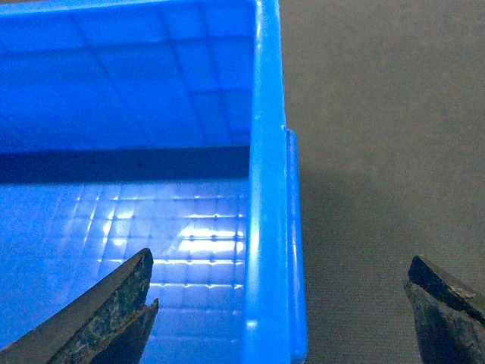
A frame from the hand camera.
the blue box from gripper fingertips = 10.6 inches.
